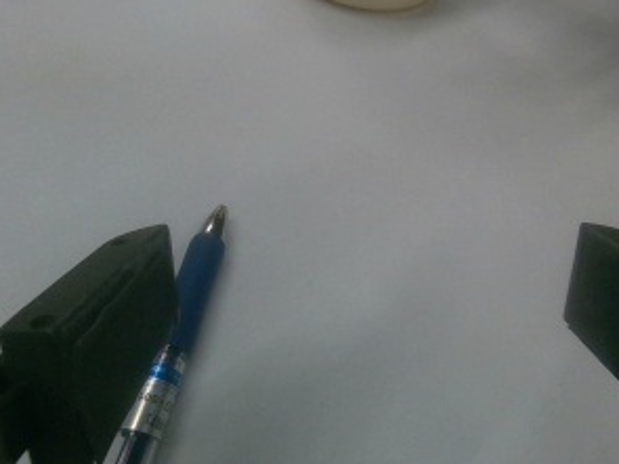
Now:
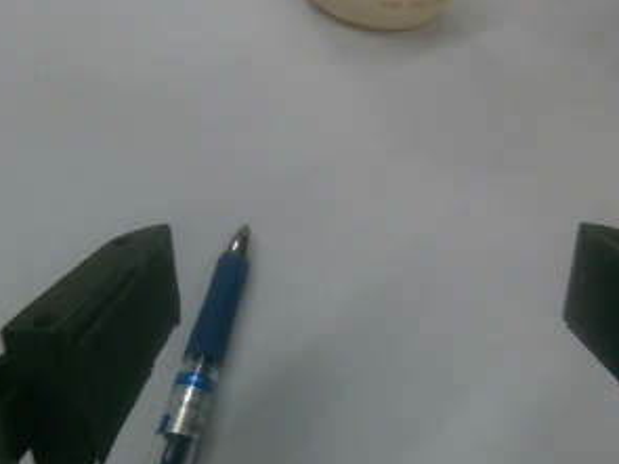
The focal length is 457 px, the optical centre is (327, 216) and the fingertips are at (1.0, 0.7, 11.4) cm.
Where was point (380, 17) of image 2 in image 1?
out of view
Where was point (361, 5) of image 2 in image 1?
out of view
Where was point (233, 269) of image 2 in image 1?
[207, 252]
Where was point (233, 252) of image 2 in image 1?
[207, 234]
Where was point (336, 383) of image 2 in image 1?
[317, 375]
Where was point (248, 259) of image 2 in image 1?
[224, 242]
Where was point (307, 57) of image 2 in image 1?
[297, 39]
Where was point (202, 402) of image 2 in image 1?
[165, 395]
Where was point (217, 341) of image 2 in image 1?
[185, 329]
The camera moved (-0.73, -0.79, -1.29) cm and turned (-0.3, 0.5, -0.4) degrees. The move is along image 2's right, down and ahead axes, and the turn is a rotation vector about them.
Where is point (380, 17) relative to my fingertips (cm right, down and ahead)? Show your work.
In image 1: out of view, so can't triangulate
Estimated depth ≈ 28.4 cm
Right of the camera = (x - centre x) · depth / focal length = (380 - 327) · 28.4 / 457 = 3.3 cm
Down from the camera = (y - centre y) · depth / focal length = (17 - 216) · 28.4 / 457 = -12.4 cm
From the fingertips = (right, down, depth) - fingertips = (3.3, -12.4, 28.4) - (1.0, 0.7, 11.4) = (2.3, -13.1, 17.0) cm
Between the fingers? no
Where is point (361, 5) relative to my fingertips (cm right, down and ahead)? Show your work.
In image 1: out of view, so can't triangulate
Estimated depth ≈ 28.0 cm
Right of the camera = (x - centre x) · depth / focal length = (361 - 327) · 28.0 / 457 = 2.1 cm
Down from the camera = (y - centre y) · depth / focal length = (5 - 216) · 28.0 / 457 = -12.9 cm
From the fingertips = (right, down, depth) - fingertips = (2.1, -12.9, 28.0) - (1.0, 0.7, 11.4) = (1.1, -13.6, 16.6) cm
Between the fingers? no
